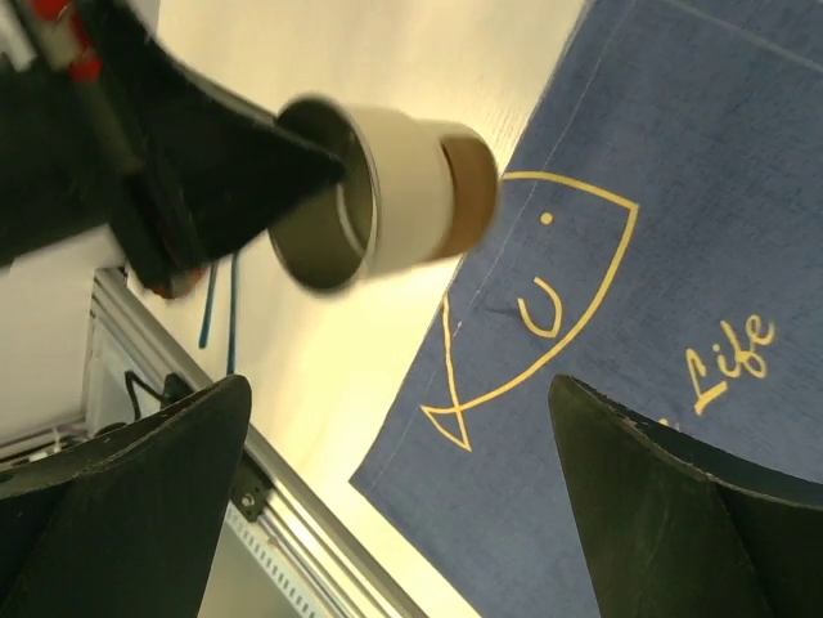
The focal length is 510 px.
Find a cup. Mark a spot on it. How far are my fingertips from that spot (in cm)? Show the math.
Where the fingertips would meet: pixel (398, 381), depth ≈ 14.9 cm
Cup: pixel (397, 193), depth ≈ 17.9 cm
Ahead = object depth - fingertip depth = 17.9 - 14.9 = 3.0 cm
Right of the fingertips ≈ -0.1 cm
Down from the fingertips ≈ -6.3 cm
Distance = √(ahead² + right² + down²) = √(3.0² + (-0.1)² + (-6.3)²) = 7.0 cm
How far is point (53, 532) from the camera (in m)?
0.066
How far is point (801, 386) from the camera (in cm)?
24.0
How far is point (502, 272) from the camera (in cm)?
32.2
